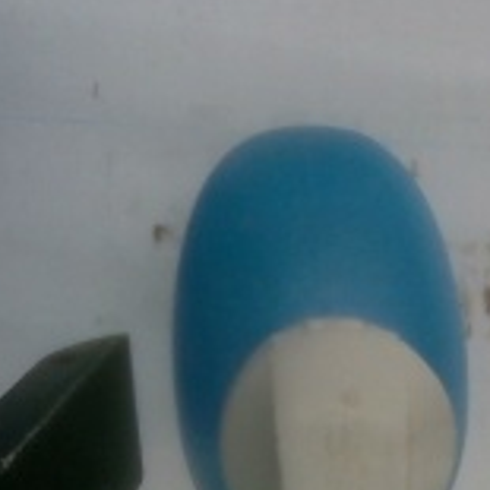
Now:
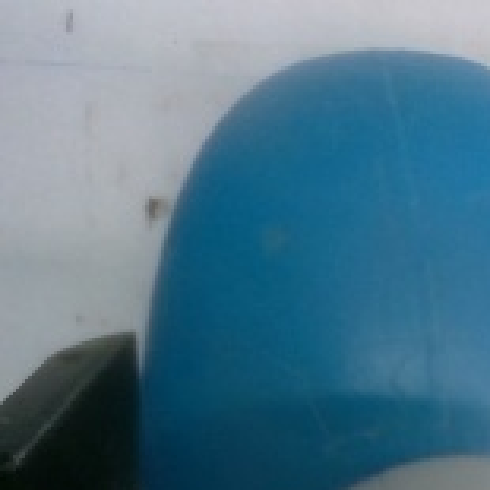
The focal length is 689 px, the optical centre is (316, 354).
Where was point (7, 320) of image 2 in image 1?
[41, 321]
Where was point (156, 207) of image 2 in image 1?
[161, 232]
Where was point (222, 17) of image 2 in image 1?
[214, 86]
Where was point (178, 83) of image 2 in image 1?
[179, 136]
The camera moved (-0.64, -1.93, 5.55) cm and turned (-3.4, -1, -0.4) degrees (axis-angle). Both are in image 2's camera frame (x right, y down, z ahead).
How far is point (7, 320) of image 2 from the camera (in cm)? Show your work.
In image 1: (41, 321)
Lens distortion: small
Without the rotation = (41, 321) rotated by (3.4, 1, 0.4) degrees = (54, 278)
Parallax in x = 54 − 7 = 47 px
Pixels from centre = 54 − 316 = -262 px
Depth = (focal length × move right − pixels from centre × move ahead) / parallax = (689 × (-0.64) − (-262) × 5.55) / 47 = (-440.96 − (-1454.1)) / 47 = 1013.14 / 47 = 21.6 cm
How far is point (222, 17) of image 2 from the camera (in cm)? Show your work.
In image 1: (214, 86)
Lens distortion: small
Without the rotation = (214, 86) rotated by (3.4, 1, 0.4) degrees = (226, 38)
Parallax in y = 38 − 17 = 21 px
Pixels from centre = 38 − 354 = -316 px
Depth = (focal length × move down − pixels from centre × move ahead) / parallax = (689 × (-1.93) − (-316) × 5.55) / 21 = (-1329.77 − (-1753.8)) / 21 = 424.03 / 21 = 20.2 cm
